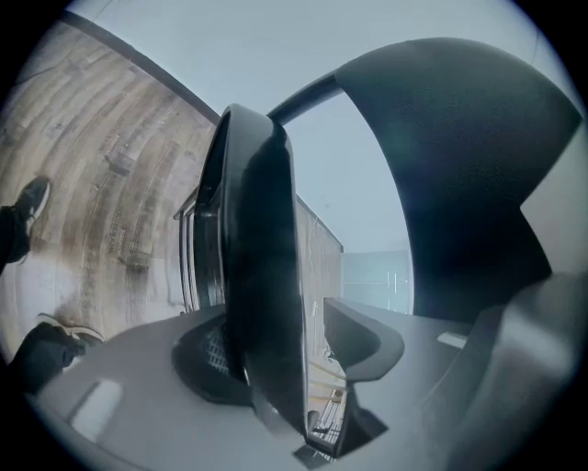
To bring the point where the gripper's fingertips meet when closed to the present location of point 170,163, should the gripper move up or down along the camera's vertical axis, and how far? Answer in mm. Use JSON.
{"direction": "up", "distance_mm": 379}

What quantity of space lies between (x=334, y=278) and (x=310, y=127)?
3.25m

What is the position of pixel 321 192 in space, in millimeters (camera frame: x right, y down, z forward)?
(320, -437, 1512)

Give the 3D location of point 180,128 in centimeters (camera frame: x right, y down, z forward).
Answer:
(-59.2, -54.6, 51.0)

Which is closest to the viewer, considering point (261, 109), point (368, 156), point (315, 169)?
point (261, 109)

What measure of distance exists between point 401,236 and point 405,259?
1.06 metres

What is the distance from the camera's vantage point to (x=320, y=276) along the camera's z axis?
2.27 m

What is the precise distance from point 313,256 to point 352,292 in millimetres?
2720

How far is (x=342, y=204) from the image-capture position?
1.73m

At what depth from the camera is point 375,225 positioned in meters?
2.35

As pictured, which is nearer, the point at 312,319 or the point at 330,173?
the point at 330,173

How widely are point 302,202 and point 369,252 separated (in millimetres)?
3332

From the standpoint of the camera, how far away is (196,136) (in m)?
0.60

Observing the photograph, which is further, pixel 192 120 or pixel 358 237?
pixel 358 237

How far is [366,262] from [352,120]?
4094 millimetres

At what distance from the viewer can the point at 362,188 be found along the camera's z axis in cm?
133.2

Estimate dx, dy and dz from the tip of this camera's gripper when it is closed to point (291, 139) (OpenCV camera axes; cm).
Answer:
(-1.4, -69.2, 75.0)

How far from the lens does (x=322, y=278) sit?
7.853ft

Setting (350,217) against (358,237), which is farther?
(358,237)

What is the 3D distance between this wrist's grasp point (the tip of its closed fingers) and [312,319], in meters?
2.17

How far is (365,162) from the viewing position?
98.4 centimetres

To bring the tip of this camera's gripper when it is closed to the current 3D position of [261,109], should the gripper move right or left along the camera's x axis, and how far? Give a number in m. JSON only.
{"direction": "left", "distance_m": 0.189}

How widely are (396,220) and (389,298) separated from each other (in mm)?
2645

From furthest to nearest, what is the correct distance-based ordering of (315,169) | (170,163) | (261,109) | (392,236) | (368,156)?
1. (392,236)
2. (315,169)
3. (368,156)
4. (261,109)
5. (170,163)

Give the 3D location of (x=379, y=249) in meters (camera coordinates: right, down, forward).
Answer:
(2.683, 0.559, 3.845)

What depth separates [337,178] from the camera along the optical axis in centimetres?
123.3

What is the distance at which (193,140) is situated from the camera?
0.59 metres
